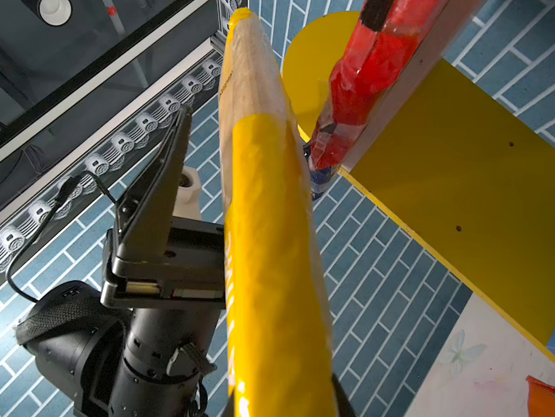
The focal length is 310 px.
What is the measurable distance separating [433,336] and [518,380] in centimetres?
27.6

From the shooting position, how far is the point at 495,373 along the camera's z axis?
52.1cm

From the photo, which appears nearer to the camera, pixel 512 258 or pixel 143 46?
pixel 512 258

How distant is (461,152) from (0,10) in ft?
8.894

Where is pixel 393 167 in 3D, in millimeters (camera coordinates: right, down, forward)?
(127, -41, 337)

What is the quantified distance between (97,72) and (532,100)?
7.063ft

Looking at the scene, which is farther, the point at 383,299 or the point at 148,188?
the point at 383,299

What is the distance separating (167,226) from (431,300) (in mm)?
792

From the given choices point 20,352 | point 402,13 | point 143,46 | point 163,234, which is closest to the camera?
point 402,13

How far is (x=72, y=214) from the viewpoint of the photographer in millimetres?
727

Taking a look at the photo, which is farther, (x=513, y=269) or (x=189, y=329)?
(x=513, y=269)

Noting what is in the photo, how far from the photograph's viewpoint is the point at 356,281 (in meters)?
0.765

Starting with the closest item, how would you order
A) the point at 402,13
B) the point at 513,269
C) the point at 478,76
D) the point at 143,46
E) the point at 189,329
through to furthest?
the point at 402,13 → the point at 189,329 → the point at 513,269 → the point at 478,76 → the point at 143,46

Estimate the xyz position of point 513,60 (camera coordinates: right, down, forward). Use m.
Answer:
(0.335, -0.197, 0.436)

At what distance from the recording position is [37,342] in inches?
8.67

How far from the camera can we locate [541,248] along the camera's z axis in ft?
1.072

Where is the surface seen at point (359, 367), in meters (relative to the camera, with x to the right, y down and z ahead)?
(0.187, 0.340, 0.710)

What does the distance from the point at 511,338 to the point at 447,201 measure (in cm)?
38.5

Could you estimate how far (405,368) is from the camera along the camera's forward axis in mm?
721

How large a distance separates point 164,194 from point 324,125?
0.354 ft

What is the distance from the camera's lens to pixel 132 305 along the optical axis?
156mm

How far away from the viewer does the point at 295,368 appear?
0.062 m

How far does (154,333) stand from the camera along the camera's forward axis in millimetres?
172
